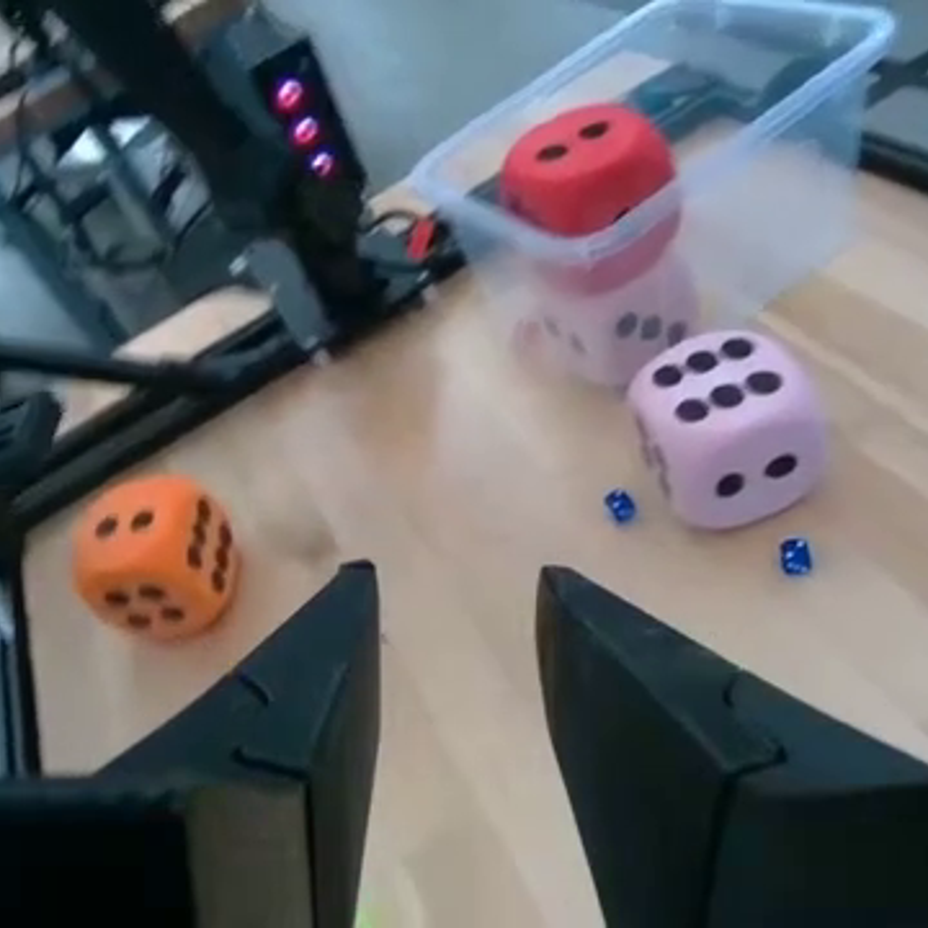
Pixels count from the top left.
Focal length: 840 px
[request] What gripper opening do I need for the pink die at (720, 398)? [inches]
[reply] The true width of the pink die at (720, 398) is 3.3 in.
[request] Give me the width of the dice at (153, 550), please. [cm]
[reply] The real width of the dice at (153, 550) is roughly 10.7 cm.
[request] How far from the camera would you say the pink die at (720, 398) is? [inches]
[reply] Relative to the camera, the pink die at (720, 398) sits at a depth of 16.8 in.
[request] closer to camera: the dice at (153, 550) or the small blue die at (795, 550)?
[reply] The nearer to the camera, of the dice at (153, 550) and the small blue die at (795, 550), is the small blue die.
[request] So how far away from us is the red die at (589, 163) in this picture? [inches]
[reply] In camera coordinates, the red die at (589, 163) has a depth of 18.0 in.
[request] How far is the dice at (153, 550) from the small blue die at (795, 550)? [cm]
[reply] In the real scene, the dice at (153, 550) and the small blue die at (795, 550) are separated by 36.3 cm, point to point.
